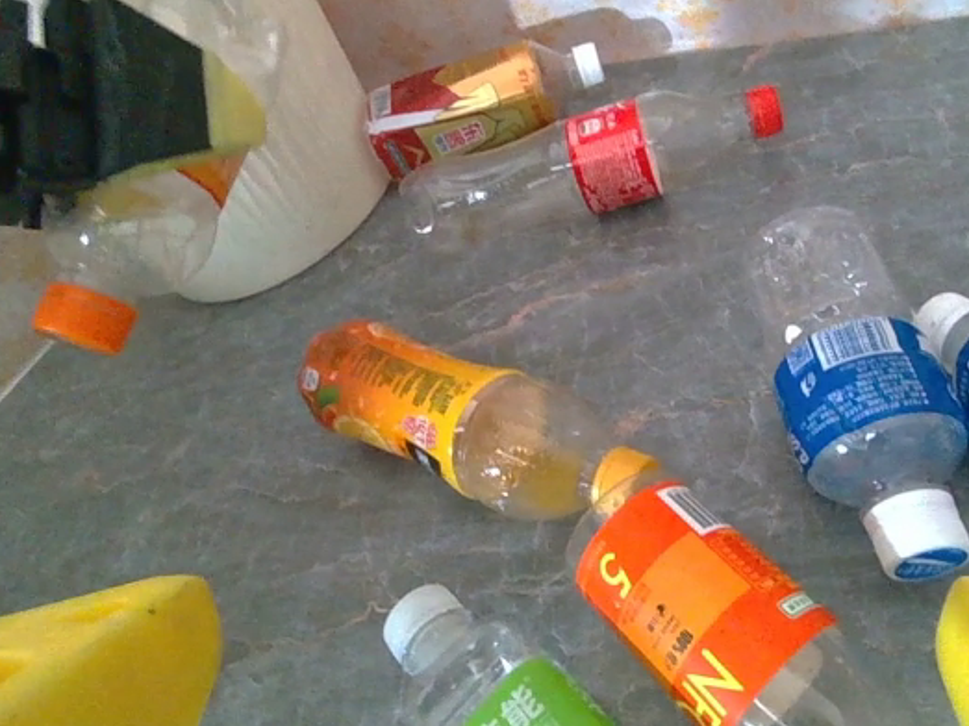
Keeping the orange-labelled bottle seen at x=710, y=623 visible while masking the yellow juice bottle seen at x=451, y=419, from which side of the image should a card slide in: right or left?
Left
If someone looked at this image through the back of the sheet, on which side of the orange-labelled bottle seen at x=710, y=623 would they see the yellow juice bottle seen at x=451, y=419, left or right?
Right
